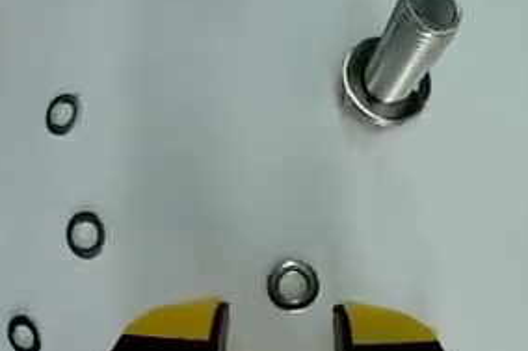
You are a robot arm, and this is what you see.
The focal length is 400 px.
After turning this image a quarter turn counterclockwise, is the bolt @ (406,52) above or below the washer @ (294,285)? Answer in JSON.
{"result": "above"}
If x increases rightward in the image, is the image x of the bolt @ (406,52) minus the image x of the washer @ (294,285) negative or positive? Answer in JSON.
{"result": "positive"}
